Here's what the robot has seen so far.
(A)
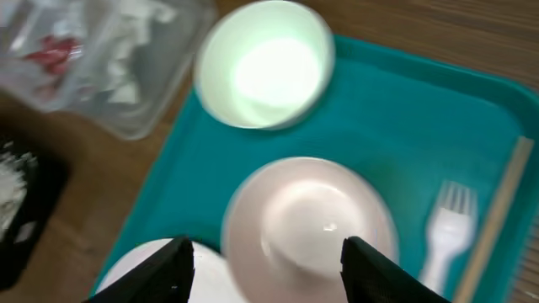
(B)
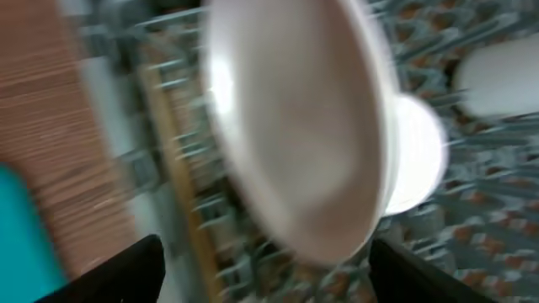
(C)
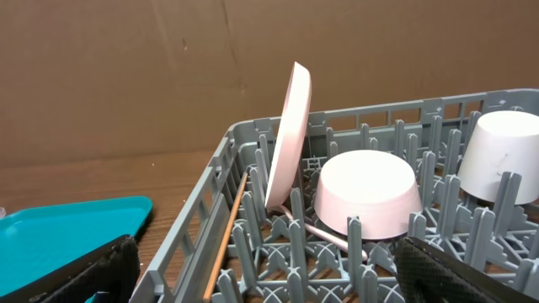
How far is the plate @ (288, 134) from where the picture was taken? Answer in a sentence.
In this image, the depth of the plate @ (288, 134) is roughly 26.5 centimeters.
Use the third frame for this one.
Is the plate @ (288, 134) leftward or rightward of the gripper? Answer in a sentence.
Relative to the end effector, the plate @ (288, 134) falls on the right.
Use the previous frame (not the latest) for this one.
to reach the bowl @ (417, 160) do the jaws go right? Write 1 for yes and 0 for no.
1
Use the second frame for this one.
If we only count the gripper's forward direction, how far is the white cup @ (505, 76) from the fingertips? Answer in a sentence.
Along where the gripper points, the separation between its tips and the white cup @ (505, 76) is 16.4 centimeters.
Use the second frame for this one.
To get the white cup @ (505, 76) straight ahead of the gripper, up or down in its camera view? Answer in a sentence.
In the camera picture, the vertical way to aim at the white cup @ (505, 76) is up.
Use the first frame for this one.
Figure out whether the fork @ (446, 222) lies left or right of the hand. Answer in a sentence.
Compared with the jaws, the fork @ (446, 222) is off to the right.
